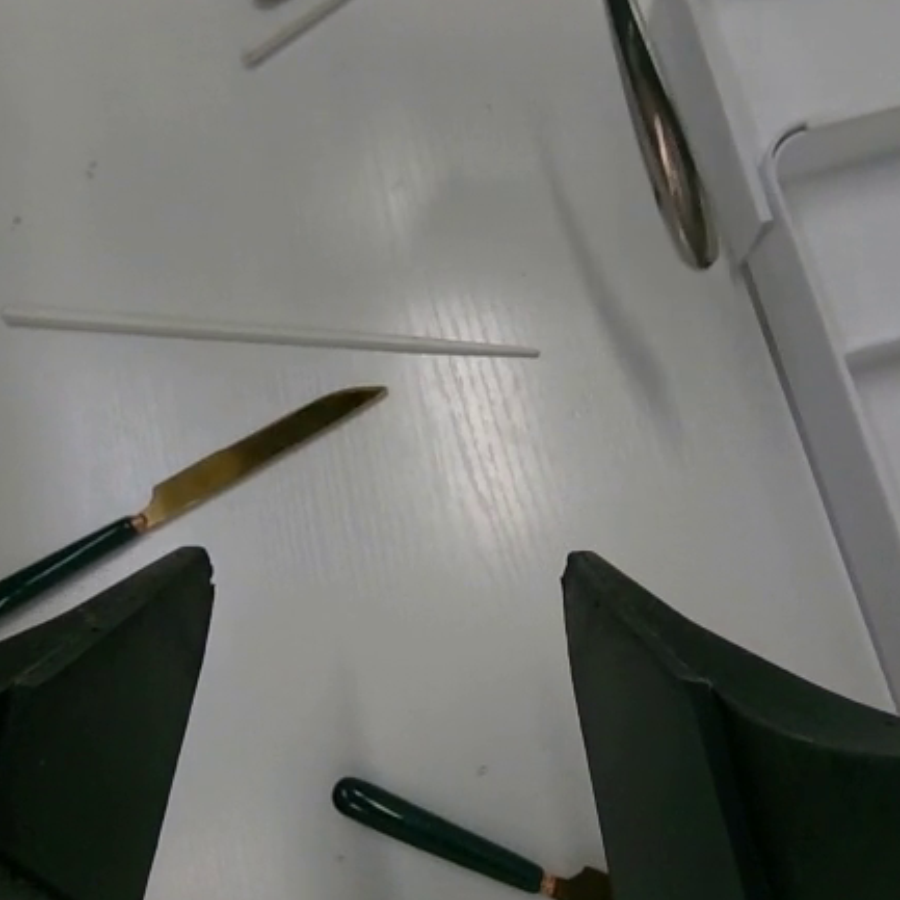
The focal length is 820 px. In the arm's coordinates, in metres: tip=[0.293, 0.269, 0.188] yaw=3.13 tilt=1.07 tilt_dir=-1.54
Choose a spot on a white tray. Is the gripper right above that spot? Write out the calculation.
White tray: pixel (876, 107)
Spot straight below the gripper: (437, 598)
Offset right in the picture ≈ 0.158 m
Offset up in the picture ≈ 0.170 m
Picture right, in the arm's axes = (cos(yaw), sin(yaw)) = (cos(3.13), sin(3.13)) = (-1.000, 0.012)
Picture up, in the arm's axes = (-sin(yaw), cos(yaw)) = (-0.012, -1.000)
Move = offset right * picture right + offset up * picture up = 0.158 * (-1.000, 0.012) + 0.170 * (-0.012, -1.000) = (-0.160, -0.168) m
New position = tip + move = (0.293, 0.269) + (-0.160, -0.168) = (0.133, 0.101) m
Length of the move = sqrt((-0.160)^2 + (-0.168)^2) = 0.232 m
Lined up (within 0.02 m)? 0.232 >= 0.02, so no
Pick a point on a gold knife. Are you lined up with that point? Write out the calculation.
Gold knife: pixel (219, 470)
Spot straight below the gripper: (437, 598)
Offset right in the picture ≈ -0.090 m
Offset up in the picture ≈ 0.051 m
Picture right, in the arm's axes = (cos(yaw), sin(yaw)) = (cos(3.13), sin(3.13)) = (-1.000, 0.012)
Picture up, in the arm's axes = (-sin(yaw), cos(yaw)) = (-0.012, -1.000)
Move = offset right * picture right + offset up * picture up = -0.090 * (-1.000, 0.012) + 0.051 * (-0.012, -1.000) = (0.089, -0.052) m
New position = tip + move = (0.293, 0.269) + (0.089, -0.052) = (0.382, 0.217) m
Length of the move = sqrt(0.089^2 + (-0.052)^2) = 0.103 m
Lined up (within 0.02 m)? 0.103 >= 0.02, so no
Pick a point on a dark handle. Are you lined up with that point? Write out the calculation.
Dark handle: pixel (358, 801)
Spot straight below the gripper: (437, 598)
Offset right in the picture ≈ -0.029 m
Offset up in the picture ≈ -0.074 m
Picture right, in the arm's axes = (cos(yaw), sin(yaw)) = (cos(3.13), sin(3.13)) = (-1.000, 0.012)
Picture up, in the arm's axes = (-sin(yaw), cos(yaw)) = (-0.012, -1.000)
Move = offset right * picture right + offset up * picture up = -0.029 * (-1.000, 0.012) + (-0.074) * (-0.012, -1.000) = (0.030, 0.074) m
New position = tip + move = (0.293, 0.269) + (0.030, 0.074) = (0.323, 0.343) m
Length of the move = sqrt(0.030^2 + 0.074^2) = 0.080 m
Lined up (within 0.02 m)? 0.080 >= 0.02, so no
